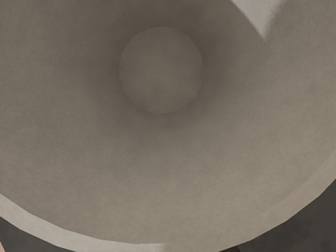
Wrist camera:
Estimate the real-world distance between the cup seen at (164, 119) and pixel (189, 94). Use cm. approx. 2.1 cm
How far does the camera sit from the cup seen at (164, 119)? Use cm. approx. 10.2 cm
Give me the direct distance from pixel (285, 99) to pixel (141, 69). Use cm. approx. 7.7 cm
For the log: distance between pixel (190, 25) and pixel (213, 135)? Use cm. approx. 5.4 cm
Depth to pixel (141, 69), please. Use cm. approx. 11.0 cm
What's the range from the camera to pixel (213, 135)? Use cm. approx. 6.5 cm
